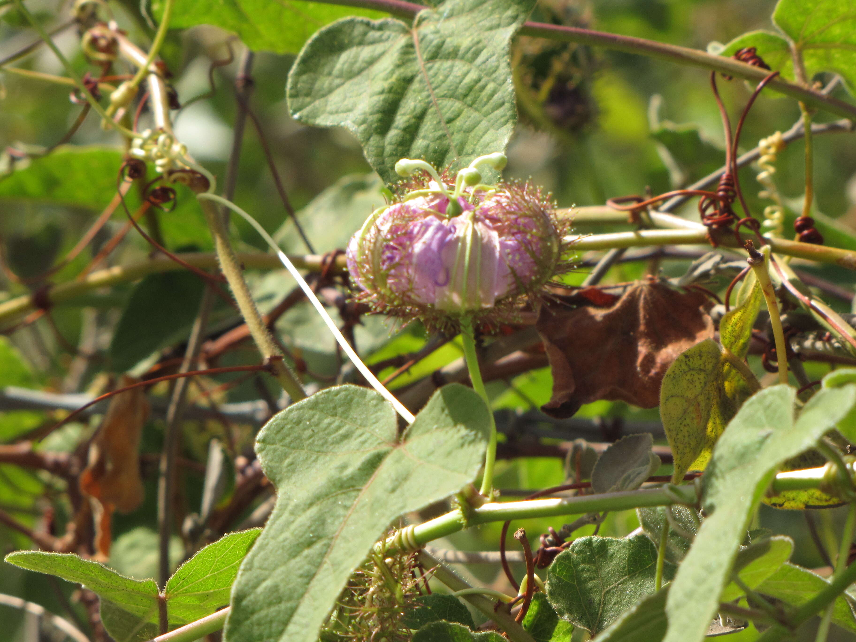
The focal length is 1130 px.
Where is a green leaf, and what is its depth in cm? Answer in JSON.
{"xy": [694, 406], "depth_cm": 21.1}
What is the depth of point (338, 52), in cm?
24.8
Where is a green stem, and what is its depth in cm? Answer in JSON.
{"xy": [589, 504], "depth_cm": 18.6}
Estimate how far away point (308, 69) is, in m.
0.246
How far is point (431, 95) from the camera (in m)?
0.234
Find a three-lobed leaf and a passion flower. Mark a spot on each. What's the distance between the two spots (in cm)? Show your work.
Three-lobed leaf: pixel (602, 578), depth: about 21.4 cm
Passion flower: pixel (454, 246), depth: about 19.9 cm
Offset in the image plane: about 6.8 cm
Depth offset = 21.4 - 19.9 = 1.5 cm
Straight-line distance = sqrt(offset in the image plane^2 + depth offset^2) = sqrt(6.8^2 + 1.5^2) = 7.0 cm
